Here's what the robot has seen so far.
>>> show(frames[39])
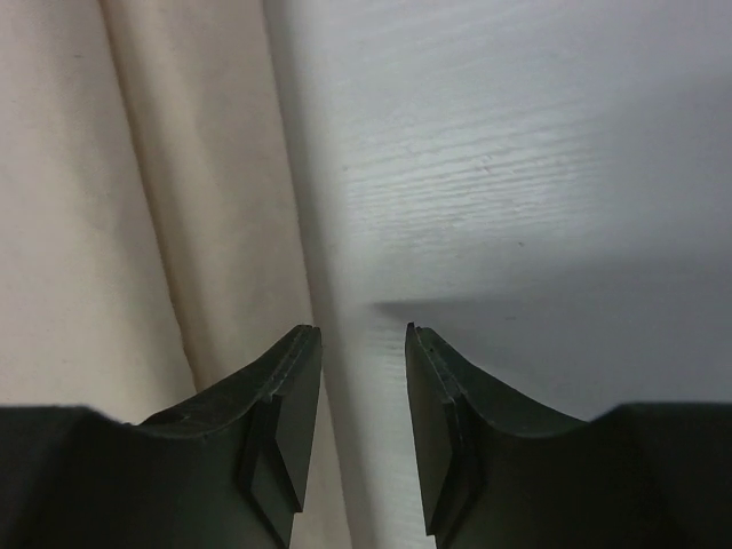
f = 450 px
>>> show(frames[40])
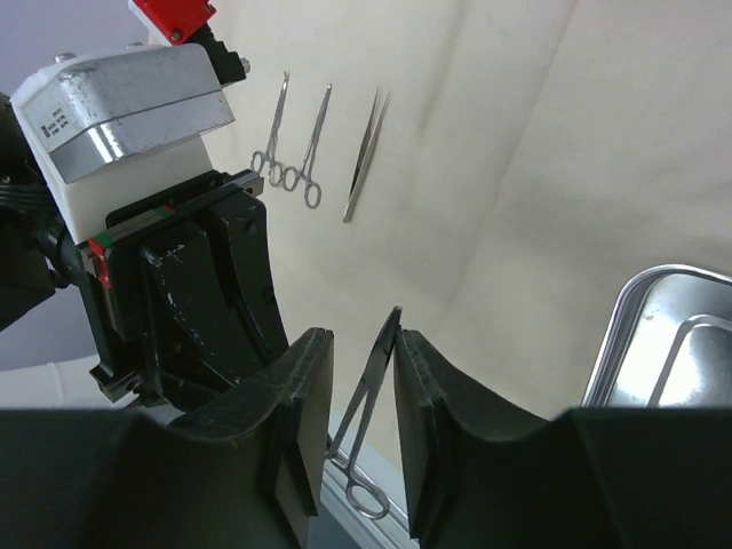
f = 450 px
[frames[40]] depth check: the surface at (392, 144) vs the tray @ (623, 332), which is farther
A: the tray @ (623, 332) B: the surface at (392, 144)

B

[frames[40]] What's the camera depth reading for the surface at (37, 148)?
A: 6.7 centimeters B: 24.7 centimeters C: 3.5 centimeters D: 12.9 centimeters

D

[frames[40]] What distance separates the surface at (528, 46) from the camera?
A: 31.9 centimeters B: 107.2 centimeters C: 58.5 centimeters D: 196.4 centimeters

A

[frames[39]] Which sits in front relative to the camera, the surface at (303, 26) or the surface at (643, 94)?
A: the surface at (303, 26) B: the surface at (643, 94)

B

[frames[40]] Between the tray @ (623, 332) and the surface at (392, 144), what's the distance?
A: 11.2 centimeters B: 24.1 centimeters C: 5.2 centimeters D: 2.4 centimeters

B

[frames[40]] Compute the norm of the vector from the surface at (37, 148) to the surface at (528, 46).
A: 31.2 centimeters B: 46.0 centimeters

A

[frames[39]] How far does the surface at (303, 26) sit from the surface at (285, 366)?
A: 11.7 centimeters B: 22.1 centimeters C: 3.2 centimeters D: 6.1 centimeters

A

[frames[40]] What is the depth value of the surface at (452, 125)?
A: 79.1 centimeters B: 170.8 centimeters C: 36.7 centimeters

C

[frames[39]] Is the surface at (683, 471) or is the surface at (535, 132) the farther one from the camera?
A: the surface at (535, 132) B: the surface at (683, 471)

A

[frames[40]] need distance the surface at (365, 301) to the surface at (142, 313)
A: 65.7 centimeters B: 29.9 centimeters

B

